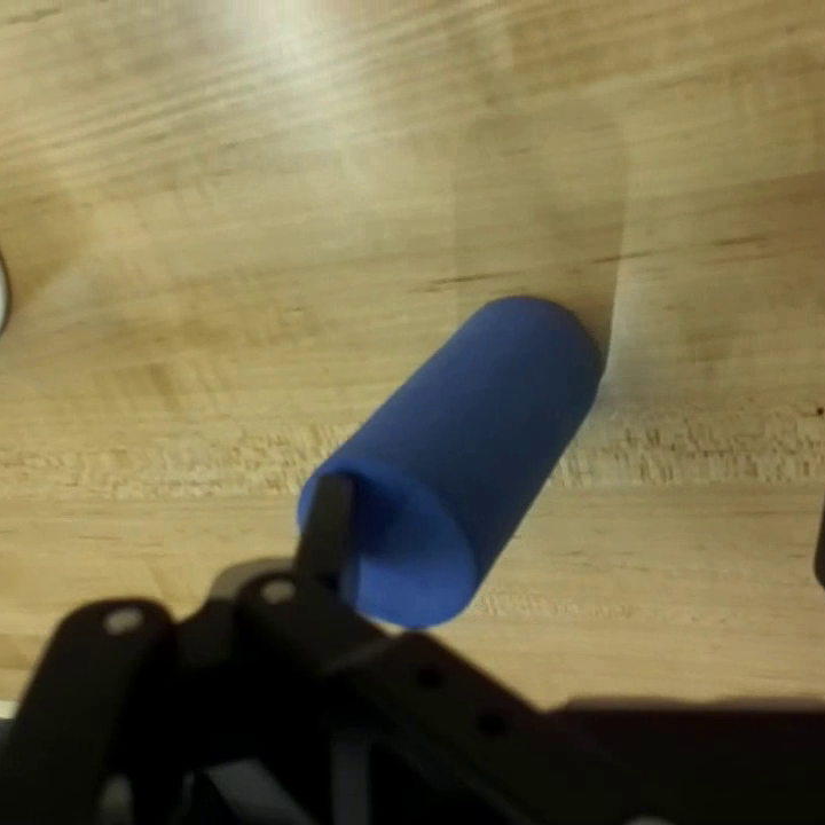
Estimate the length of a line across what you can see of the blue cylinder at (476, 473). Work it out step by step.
True span ≈ 3.5 cm
Endpoints: (395, 392), (521, 519)
Apparent span = sqrt((521 - 395)^2 + (519 - 392)^2) = 179 px
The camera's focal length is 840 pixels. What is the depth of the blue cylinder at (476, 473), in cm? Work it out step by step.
Depth = focal length * true span / apparent span = 840 * 3.5 / 179 = 16.4 cm
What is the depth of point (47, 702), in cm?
9.1
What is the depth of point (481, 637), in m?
0.28
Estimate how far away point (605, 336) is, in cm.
19.9
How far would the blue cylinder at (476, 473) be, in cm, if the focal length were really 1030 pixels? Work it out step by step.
Depth = focal length * true span / apparent span = 1030 * 3.5 / 179 = 20.1 cm
